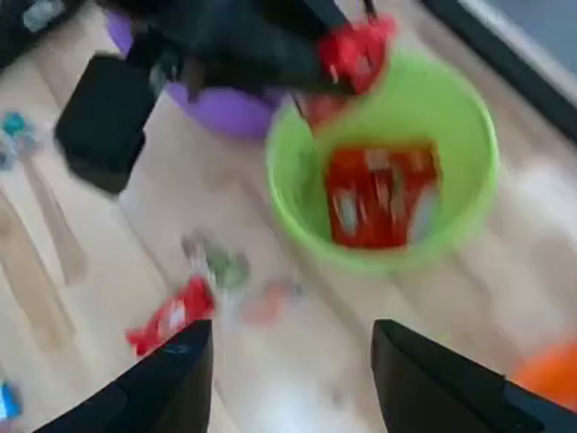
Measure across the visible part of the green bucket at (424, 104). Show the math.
True size ≈ 14.6 cm
Edge pixels: (281, 219), (490, 119)
Size in pixels = √((490 − 281)² + (219 − 119)²) = 232 px
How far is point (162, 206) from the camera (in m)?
0.474
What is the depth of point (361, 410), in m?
0.388
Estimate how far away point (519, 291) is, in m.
0.379
